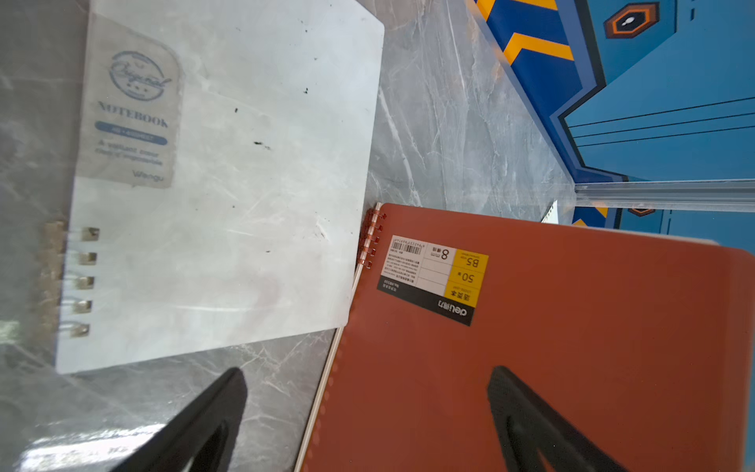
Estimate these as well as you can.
In Hebrew reading order, which of the red notebook at (612, 318) or the frosted notebook at (232, 94) would be read first? the red notebook
If I tell someone standing where the camera is to look left of the frosted notebook at (232, 94) to find the red notebook at (612, 318), is that correct advice? no
After mirroring the image left-to-right, which would appear higher, the frosted notebook at (232, 94) or the red notebook at (612, 318)? the frosted notebook
Zoomed in at the top of this image and scrolling down, which of the red notebook at (612, 318) or the frosted notebook at (232, 94) comes into view first? the frosted notebook
